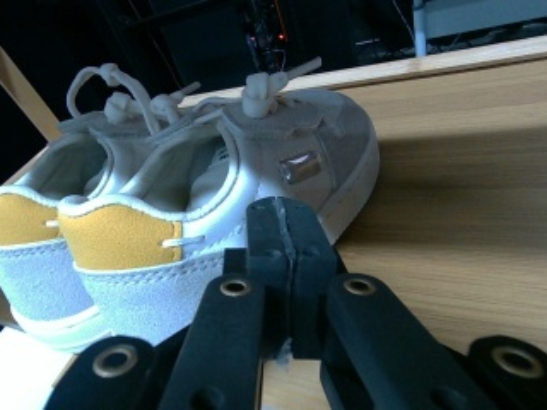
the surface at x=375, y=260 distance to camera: 14.7 cm.
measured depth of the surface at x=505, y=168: 16.3 cm.
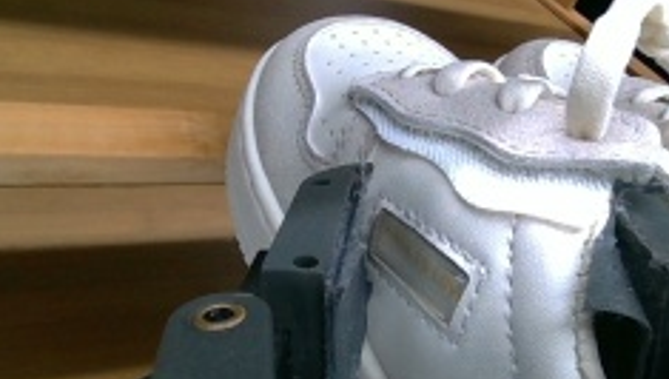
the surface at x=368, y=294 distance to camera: 9.7 cm.
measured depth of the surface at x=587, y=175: 9.1 cm.
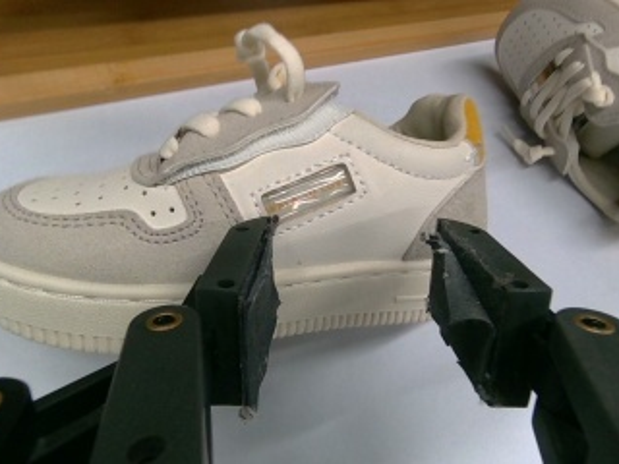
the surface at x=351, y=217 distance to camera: 12.6 cm.
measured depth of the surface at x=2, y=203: 11.3 cm.
